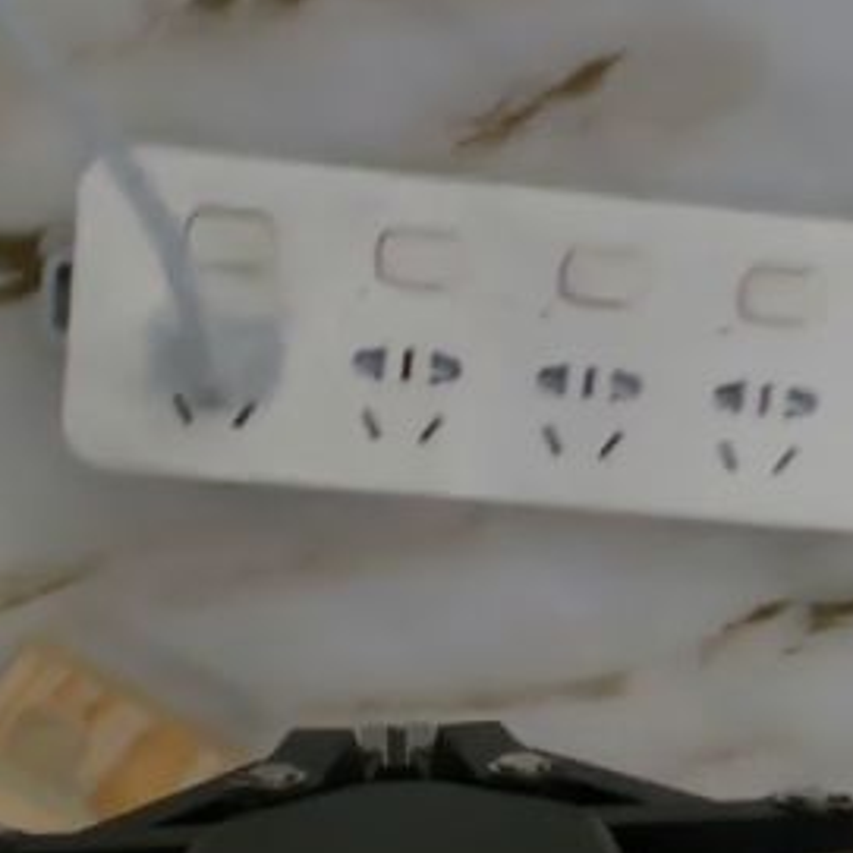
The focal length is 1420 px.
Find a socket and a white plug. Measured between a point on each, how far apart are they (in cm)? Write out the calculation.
Socket: pixel (530, 382), depth ≈ 32.4 cm
White plug: pixel (187, 376), depth ≈ 31.9 cm
Difference across the image ≈ 7.8 cm
Depth difference = 32.4 - 31.9 = 0.5 cm
Total distance = sqrt(difference across the image^2 + depth difference^2) = sqrt(7.8^2 + 0.5^2) = 7.8 cm
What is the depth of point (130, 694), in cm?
34.7
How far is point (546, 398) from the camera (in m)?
0.326
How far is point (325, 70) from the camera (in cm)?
33.5
